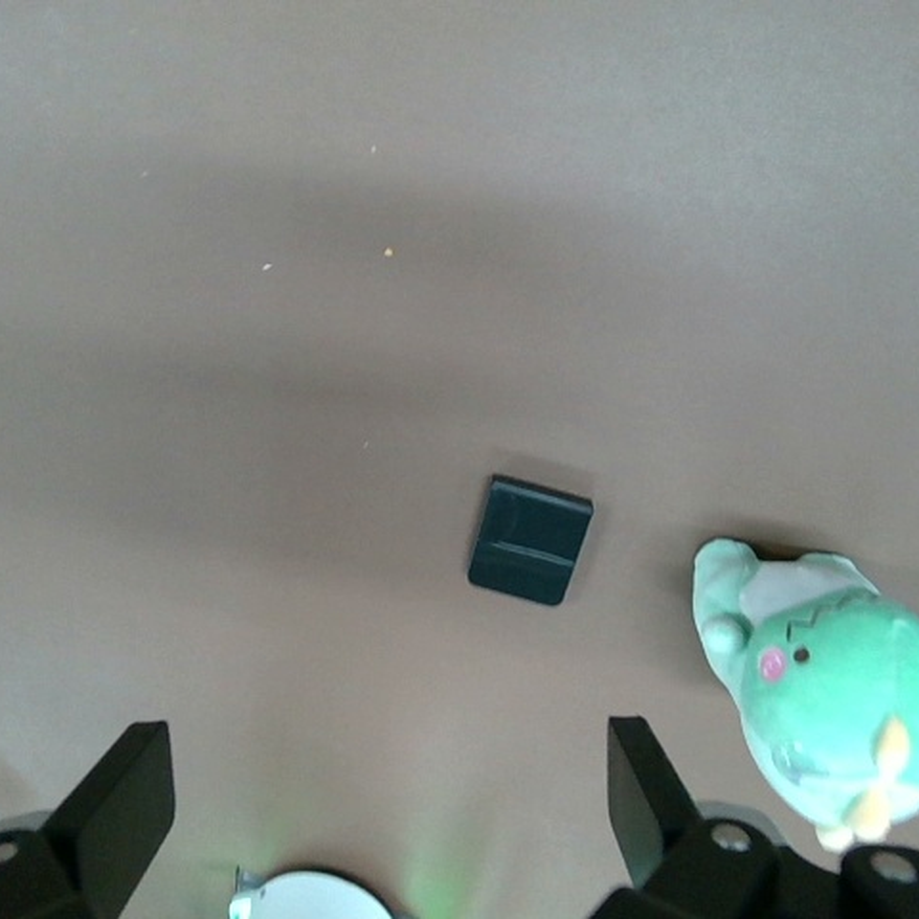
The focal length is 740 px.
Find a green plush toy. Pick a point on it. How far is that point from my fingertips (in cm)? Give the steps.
Where the fingertips would meet: pixel (390, 732), depth ≈ 16.4 cm
Green plush toy: pixel (845, 688), depth ≈ 34.7 cm
Forward = object depth - fingertip depth = 34.7 - 16.4 = 18.3 cm
Right of the fingertips ≈ 20.3 cm
Down from the fingertips ≈ 4.7 cm
Straight-line distance = √(forward² + right² + down²) = √(18.3² + 20.3² + 4.7²) = 27.7 cm
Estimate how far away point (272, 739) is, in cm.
64.5
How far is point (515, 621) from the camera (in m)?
0.56
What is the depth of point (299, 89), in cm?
44.7
